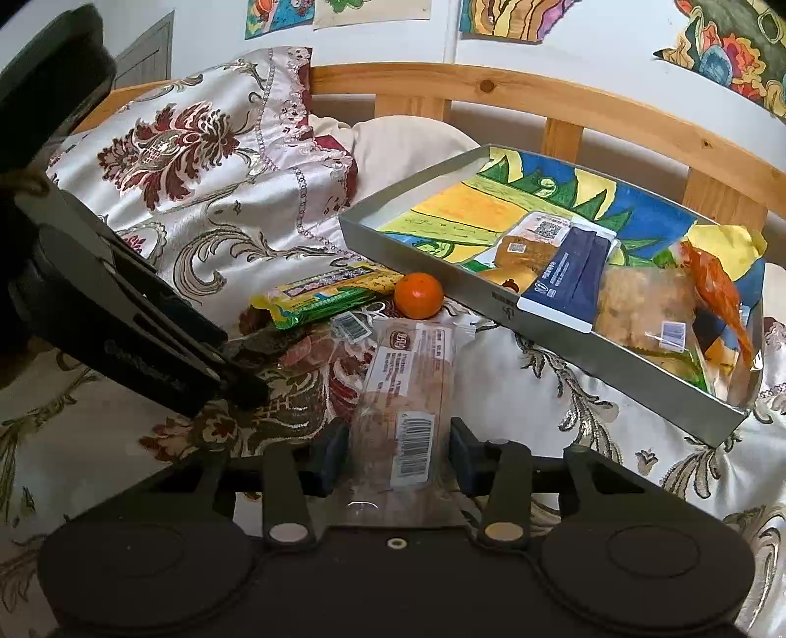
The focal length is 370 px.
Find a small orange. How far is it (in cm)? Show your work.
Position in the image: (418, 295)
Edges: (394, 296), (443, 296)
Apparent size = 443 - 394 = 49 px
Real size ≈ 3.4 cm
Depth = focal length × real size / apparent size = 370 × 3.4 / 49 = 25.7 cm
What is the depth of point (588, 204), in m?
0.35
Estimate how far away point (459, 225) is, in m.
0.35
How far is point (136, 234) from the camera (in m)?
0.25
